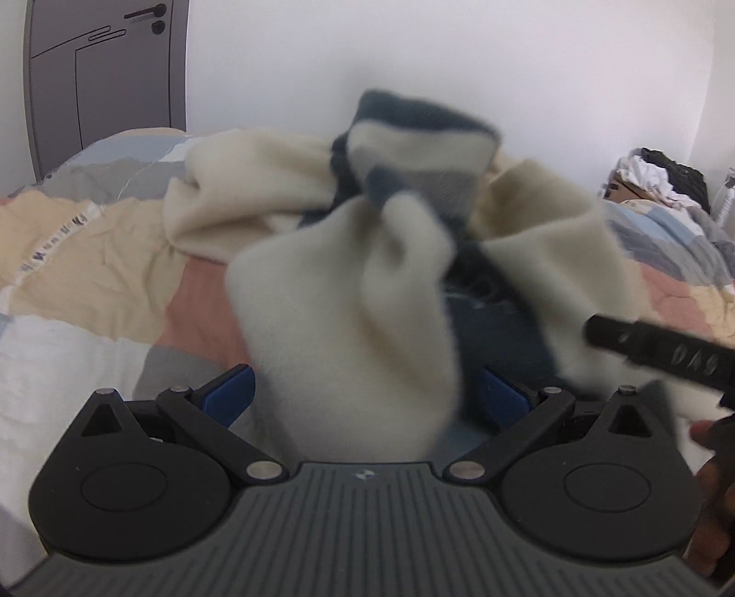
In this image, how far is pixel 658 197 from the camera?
2.735 ft

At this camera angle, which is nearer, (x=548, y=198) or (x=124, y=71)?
(x=548, y=198)

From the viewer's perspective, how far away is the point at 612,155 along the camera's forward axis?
992 mm

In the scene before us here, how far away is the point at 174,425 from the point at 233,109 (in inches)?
44.61

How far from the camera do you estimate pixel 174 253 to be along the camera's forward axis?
0.955ft

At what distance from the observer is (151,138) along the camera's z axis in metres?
0.56

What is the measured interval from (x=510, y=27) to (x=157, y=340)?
45.40 inches

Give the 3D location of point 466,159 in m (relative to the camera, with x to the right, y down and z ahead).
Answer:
(0.063, -0.085, 0.210)

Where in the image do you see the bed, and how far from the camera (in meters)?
[92,257], 0.266 meters

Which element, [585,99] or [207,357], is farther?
[585,99]

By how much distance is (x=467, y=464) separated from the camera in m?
0.06

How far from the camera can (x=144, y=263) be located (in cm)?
27.4

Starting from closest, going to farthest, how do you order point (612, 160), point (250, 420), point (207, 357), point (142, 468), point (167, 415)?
point (142, 468)
point (167, 415)
point (250, 420)
point (207, 357)
point (612, 160)

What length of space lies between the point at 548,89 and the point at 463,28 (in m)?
0.34

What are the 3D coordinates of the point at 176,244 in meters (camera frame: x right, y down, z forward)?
(-0.188, -0.044, 0.296)

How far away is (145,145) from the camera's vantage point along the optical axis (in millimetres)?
529

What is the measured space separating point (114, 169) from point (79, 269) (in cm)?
29.8

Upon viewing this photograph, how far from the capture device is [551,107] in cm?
91.4
